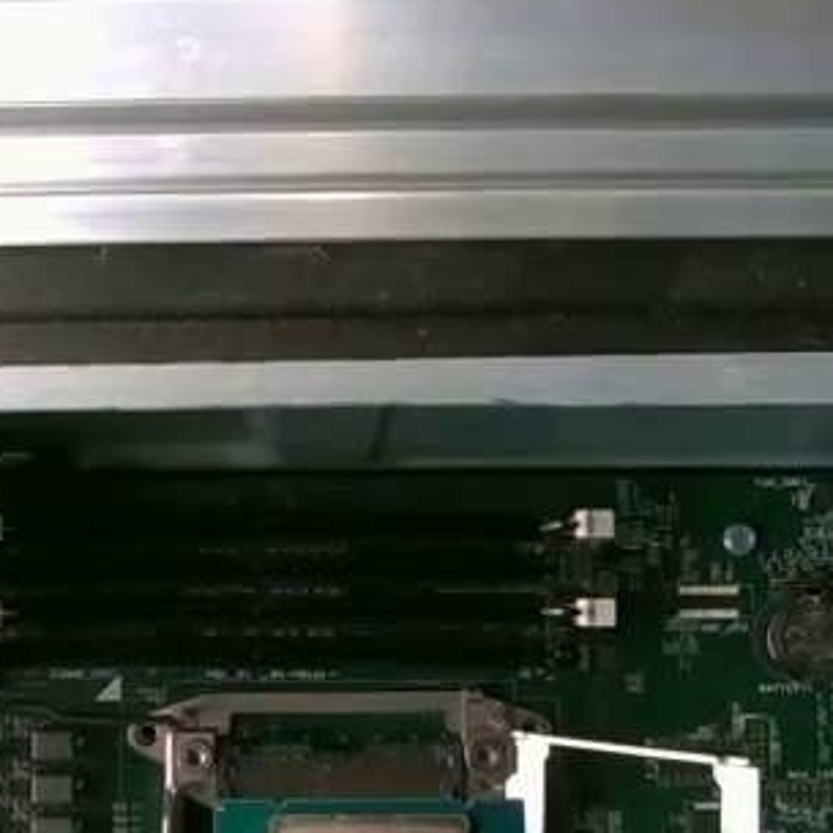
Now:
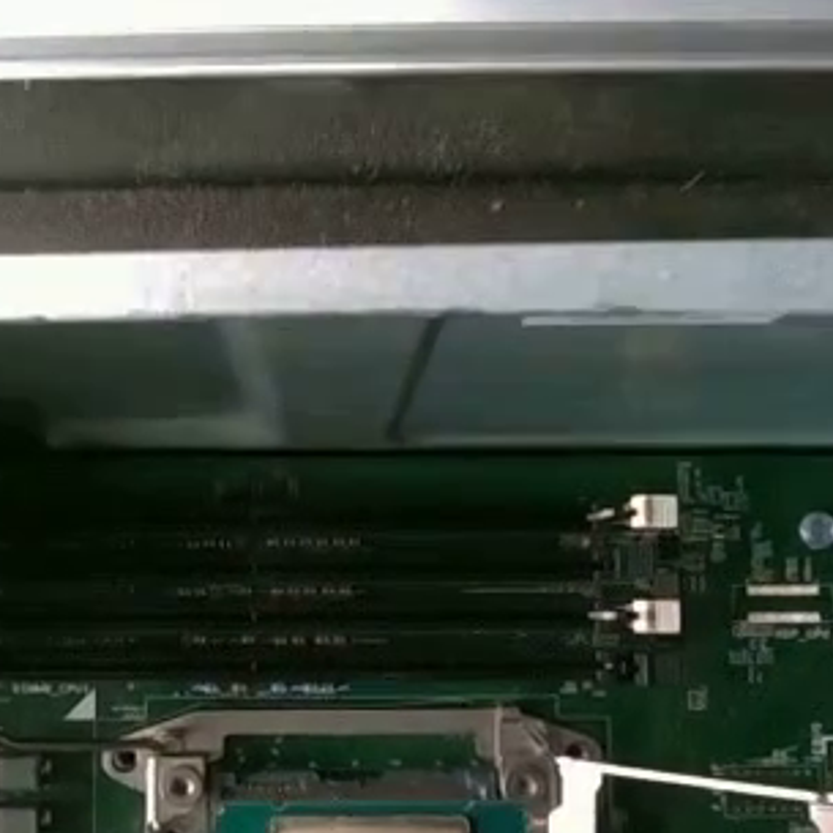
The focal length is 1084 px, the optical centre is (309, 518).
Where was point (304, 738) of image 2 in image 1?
[299, 716]
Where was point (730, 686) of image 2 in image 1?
[663, 672]
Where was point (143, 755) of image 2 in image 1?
[162, 730]
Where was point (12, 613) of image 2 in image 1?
[50, 609]
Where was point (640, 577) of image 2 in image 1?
[584, 579]
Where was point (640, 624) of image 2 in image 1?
[582, 619]
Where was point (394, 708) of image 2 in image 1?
[376, 691]
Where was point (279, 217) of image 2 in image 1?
[276, 339]
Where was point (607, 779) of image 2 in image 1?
[555, 749]
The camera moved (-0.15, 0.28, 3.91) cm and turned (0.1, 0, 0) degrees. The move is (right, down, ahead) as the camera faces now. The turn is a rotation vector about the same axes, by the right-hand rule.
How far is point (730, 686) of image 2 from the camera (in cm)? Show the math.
In image 1: (663, 672)
Lens distortion: small
With the camera's turn undone = (663, 672) rotated by (-0.1, 0, 0) degrees = (663, 674)
Disparity in x = 663 − 730 = -67 px
Pixels from centre = 663 − 309 = 354 px
Depth = (focal length × move right − pixels from centre × move ahead) ÷ disparity = (1084 × (-0.15) − 354 × 3.91) ÷ (-67) = (-162.6 − 1384.14) ÷ (-67) = -1546.74 ÷ (-67) = 23.1 cm
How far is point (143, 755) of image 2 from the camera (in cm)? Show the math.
In image 1: (162, 730)
Lens distortion: small
With the camera's turn undone = (162, 730) rotated by (-0.1, 0, 0) degrees = (162, 732)
Disparity in y = 732 − 755 = -23 px
Pixels from centre = 732 − 518 = 214 px
Depth = (focal length × move down − pixels from centre × move ahead) ÷ disparity = (1084 × 0.28 − 214 × 3.91) ÷ (-23) = (303.52 − 836.74) ÷ (-23) = -533.22 ÷ (-23) = 23.2 cm
